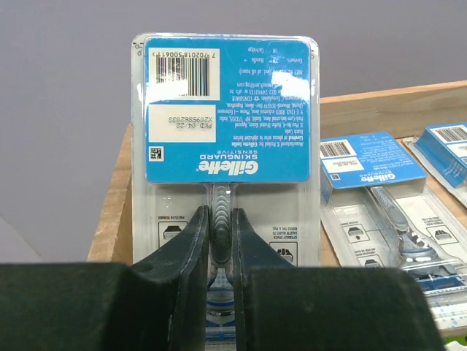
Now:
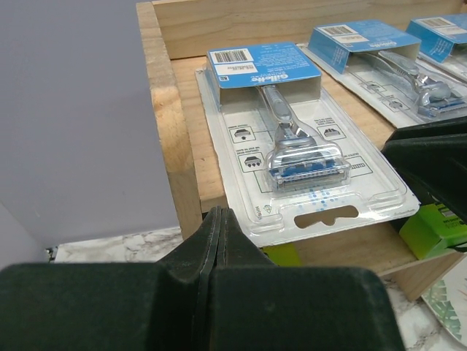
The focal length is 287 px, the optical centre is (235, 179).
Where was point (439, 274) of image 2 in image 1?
out of view
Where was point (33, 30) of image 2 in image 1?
[61, 122]
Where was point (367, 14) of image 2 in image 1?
[374, 121]
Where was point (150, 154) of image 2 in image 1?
hidden
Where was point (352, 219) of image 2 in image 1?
out of view
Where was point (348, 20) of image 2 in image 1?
[352, 128]
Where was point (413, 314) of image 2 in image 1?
out of view
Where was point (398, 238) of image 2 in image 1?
out of view
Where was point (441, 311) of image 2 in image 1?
out of view
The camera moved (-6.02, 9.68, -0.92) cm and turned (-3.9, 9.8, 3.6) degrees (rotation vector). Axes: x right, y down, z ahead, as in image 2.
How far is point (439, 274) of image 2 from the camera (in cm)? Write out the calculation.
Same point in image 1: out of view, so can't triangulate
Depth by eye ≈ 46.4 cm
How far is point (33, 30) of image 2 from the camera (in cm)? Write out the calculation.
Same point in image 1: (61, 122)
Lens distortion: small
Corrected for the turn = (61, 122) rotated by (3.9, -9.8, -3.6) degrees = (-23, 107)
Parallax in y = 107 − 30 = 77 px
Pixels from centre = 107 − 179 = -72 px
Depth = (focal length × move down − pixels from centre × move ahead) / parallax = (287 × 9.68 − (-72) × (-0.92)) / 77 = (2778.16 − 66.24) / 77 = 2711.92 / 77 = 35.2 cm
